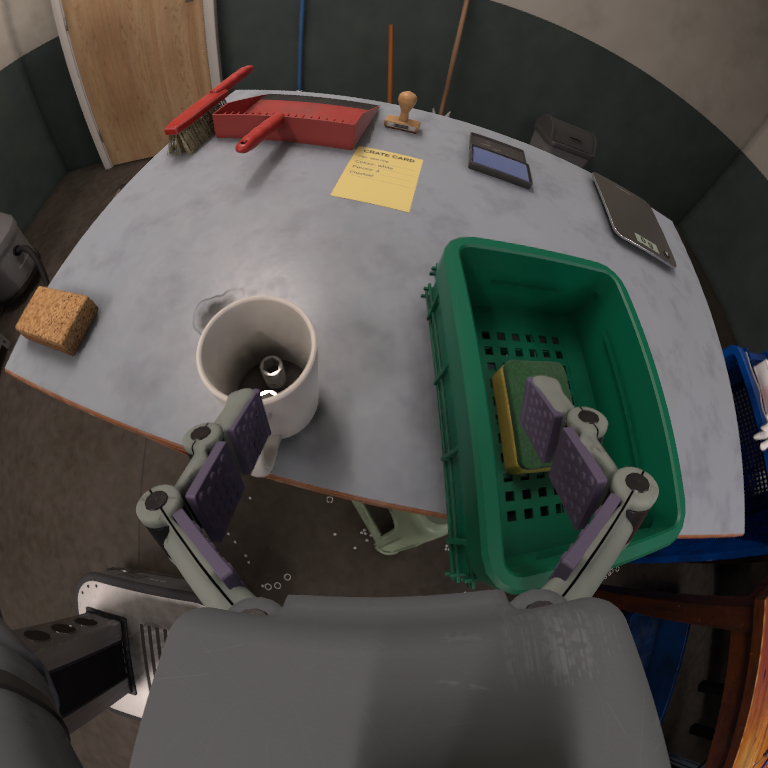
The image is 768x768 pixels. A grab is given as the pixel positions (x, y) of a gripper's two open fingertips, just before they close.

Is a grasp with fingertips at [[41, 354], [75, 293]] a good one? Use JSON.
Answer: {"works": true}

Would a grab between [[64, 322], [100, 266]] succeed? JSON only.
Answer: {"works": false, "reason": "finger_hits_object"}

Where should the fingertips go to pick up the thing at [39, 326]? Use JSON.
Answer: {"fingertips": [[52, 361], [84, 293]]}

